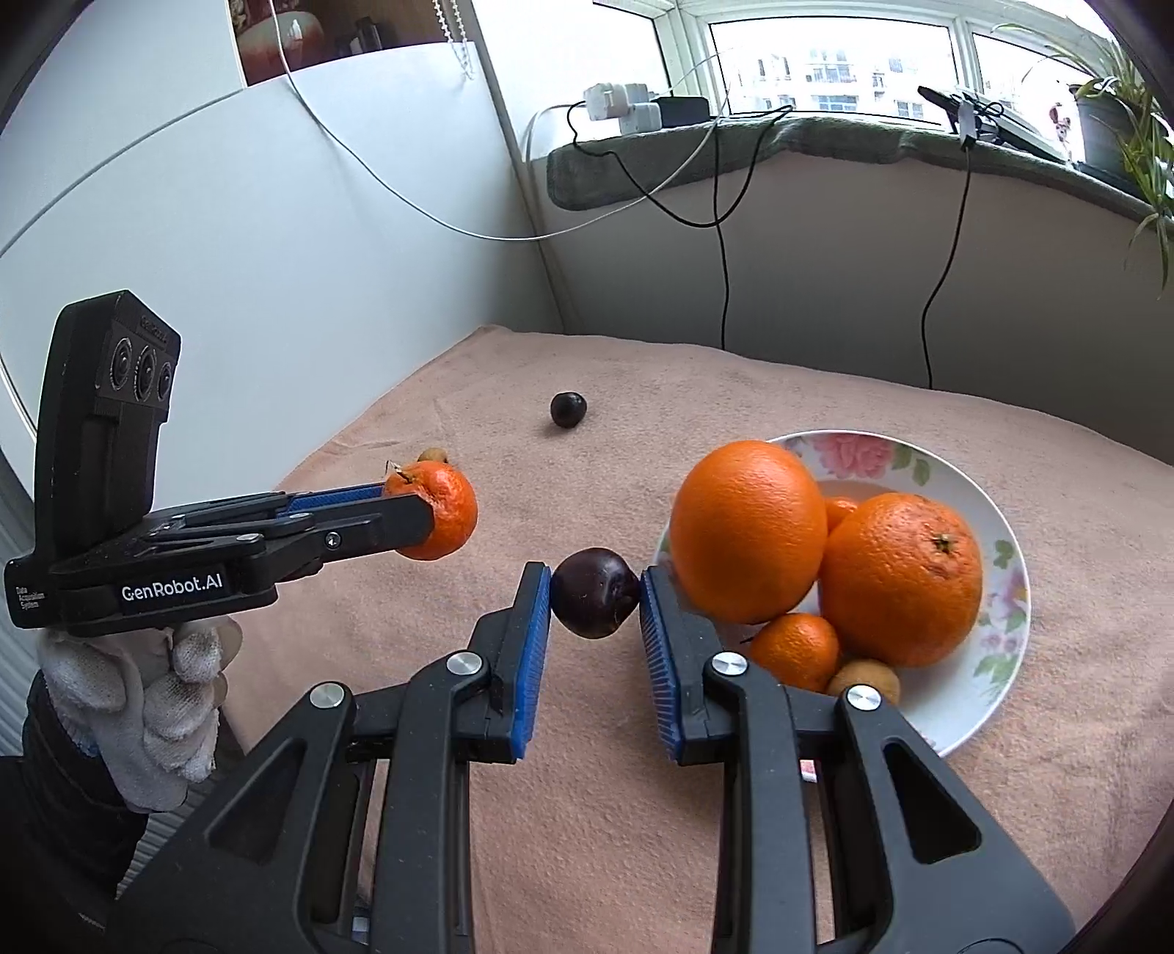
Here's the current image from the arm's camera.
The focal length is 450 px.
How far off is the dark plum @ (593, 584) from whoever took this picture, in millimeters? Approx. 112 millimeters
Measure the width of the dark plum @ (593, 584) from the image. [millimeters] Approx. 23 millimeters
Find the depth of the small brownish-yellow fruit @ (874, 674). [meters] Approx. 0.121 meters
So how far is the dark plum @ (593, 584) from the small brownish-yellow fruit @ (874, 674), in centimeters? Approx. 10.7 centimeters
